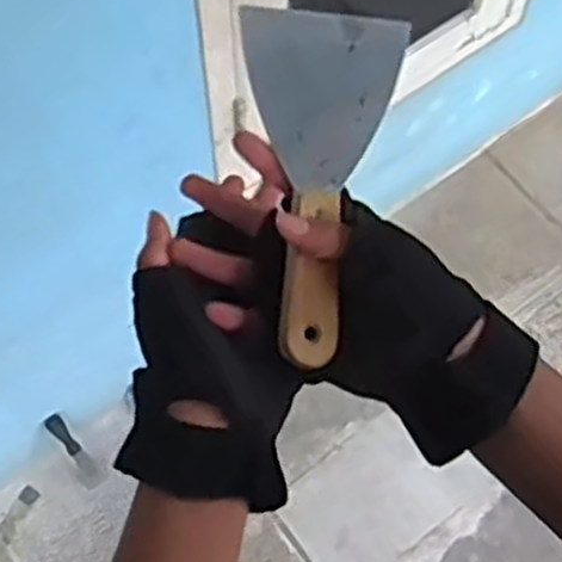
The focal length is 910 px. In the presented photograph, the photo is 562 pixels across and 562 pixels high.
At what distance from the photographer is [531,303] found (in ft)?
5.998

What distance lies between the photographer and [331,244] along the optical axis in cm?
47.5

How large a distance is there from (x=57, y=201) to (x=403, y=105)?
72.8 centimetres

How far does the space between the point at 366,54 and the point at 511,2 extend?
1.108 meters

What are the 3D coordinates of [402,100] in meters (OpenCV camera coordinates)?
(0.210, -0.312, 1.610)

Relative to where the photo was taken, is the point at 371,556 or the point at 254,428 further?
the point at 371,556

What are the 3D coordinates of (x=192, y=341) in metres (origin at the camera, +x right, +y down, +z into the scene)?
(-0.047, 0.032, 0.480)

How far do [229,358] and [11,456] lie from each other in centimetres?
117.1

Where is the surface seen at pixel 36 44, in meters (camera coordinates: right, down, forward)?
(-0.240, -0.232, 0.891)

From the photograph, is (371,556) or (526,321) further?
(526,321)

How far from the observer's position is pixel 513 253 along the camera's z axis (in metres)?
1.914

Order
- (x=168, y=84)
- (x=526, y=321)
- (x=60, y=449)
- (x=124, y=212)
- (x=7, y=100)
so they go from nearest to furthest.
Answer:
(x=7, y=100) < (x=168, y=84) < (x=124, y=212) < (x=60, y=449) < (x=526, y=321)

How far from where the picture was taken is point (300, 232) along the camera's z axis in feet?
1.566

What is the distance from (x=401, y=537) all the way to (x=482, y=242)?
0.634 meters

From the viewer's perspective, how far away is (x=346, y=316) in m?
0.491

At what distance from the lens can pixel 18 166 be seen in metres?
0.998

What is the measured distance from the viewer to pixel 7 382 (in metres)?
1.364

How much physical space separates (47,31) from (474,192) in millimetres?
1243

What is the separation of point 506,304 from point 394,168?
355 millimetres

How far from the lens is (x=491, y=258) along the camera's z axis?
1.907m

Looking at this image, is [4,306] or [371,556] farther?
[371,556]

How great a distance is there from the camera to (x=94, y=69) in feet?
3.156

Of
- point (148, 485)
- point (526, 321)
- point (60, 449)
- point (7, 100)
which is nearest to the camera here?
point (148, 485)
